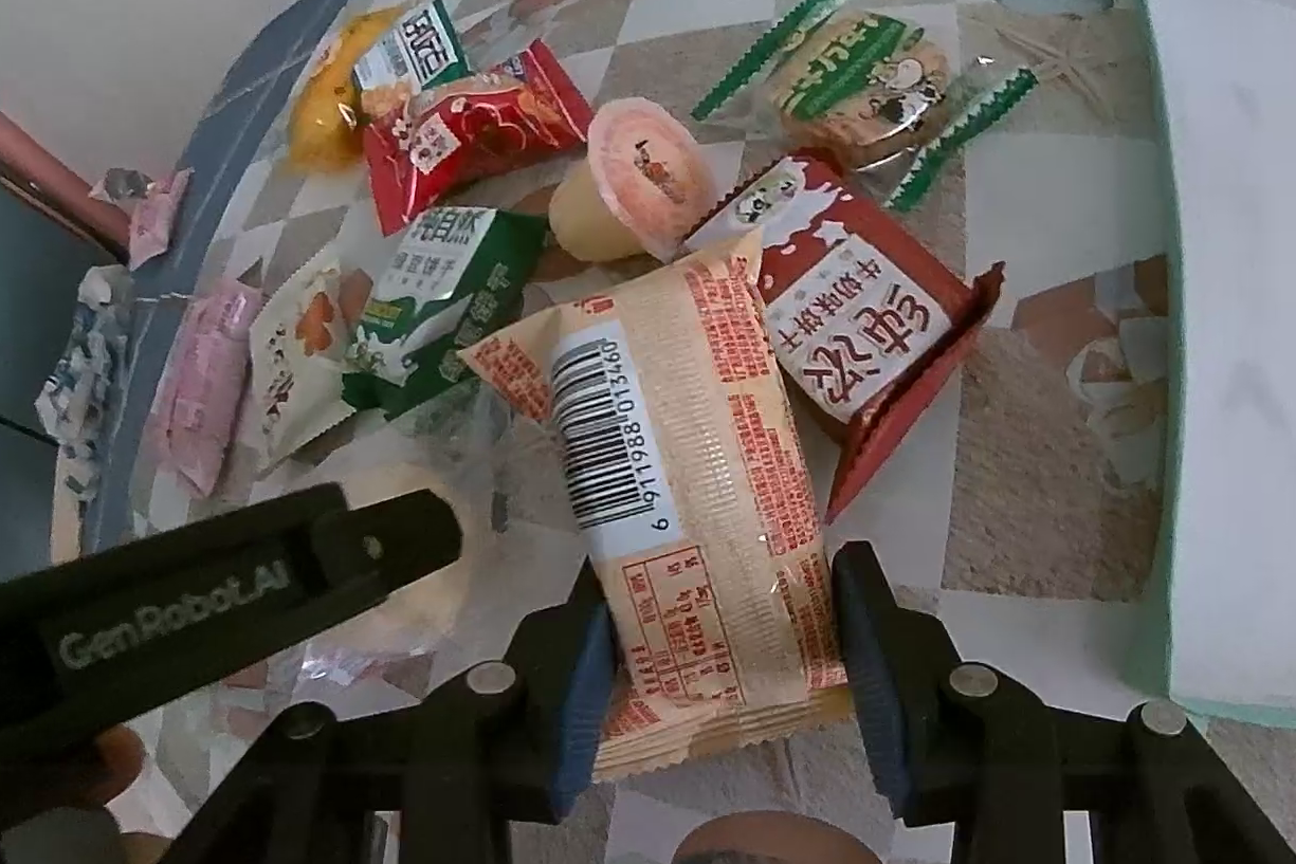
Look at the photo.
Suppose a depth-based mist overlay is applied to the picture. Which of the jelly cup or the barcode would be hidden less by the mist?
the barcode
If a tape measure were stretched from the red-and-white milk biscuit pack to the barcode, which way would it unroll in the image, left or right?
left
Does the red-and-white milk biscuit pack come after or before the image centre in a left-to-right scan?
after
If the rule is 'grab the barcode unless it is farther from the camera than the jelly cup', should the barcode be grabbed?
yes
